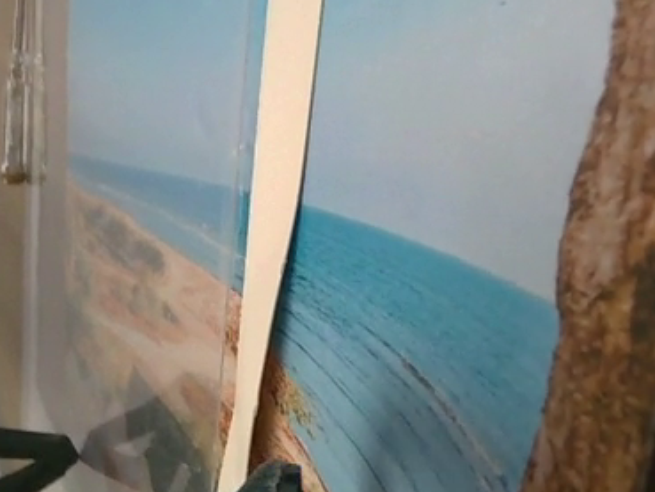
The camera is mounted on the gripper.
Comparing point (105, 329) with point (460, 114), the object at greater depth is point (105, 329).
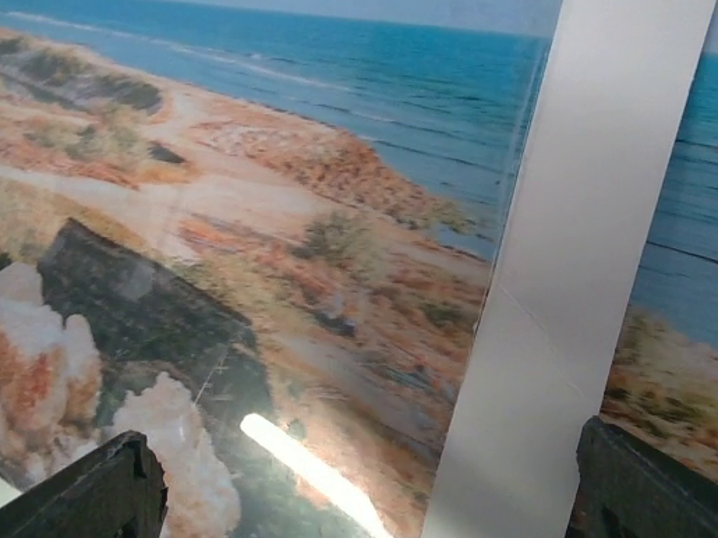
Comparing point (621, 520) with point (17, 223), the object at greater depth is point (17, 223).
